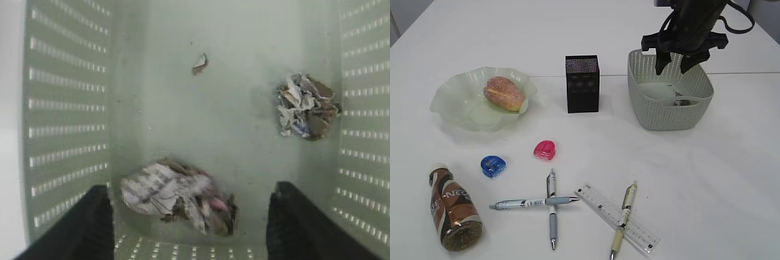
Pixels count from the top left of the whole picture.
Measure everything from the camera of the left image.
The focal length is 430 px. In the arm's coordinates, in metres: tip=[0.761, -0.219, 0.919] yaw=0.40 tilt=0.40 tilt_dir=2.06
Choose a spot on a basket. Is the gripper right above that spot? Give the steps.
Basket: at (68, 87)
Going straight down, the gripper lands at: (192, 144)
Gap right in the picture ≈ -0.056 m
Gap up in the picture ≈ 0.032 m
Picture right, in the arm's axes = (cos(yaw), sin(yaw)) = (cos(0.40), sin(0.40)) = (0.921, 0.389)
Picture up, in the arm's axes = (-sin(yaw), cos(yaw)) = (-0.389, 0.921)
Move = gap right × picture right + gap up × picture up = -0.056 × (0.921, 0.389) + 0.032 × (-0.389, 0.921) = (-0.064, 0.008) m
Target = tip + move = (0.761, -0.219) + (-0.064, 0.008) = (0.697, -0.211) m
Distance to move = √((-0.064)² + 0.008²) = 0.064 m
Lined up (within 0.02 m)? 0.064 ≥ 0.02, so no
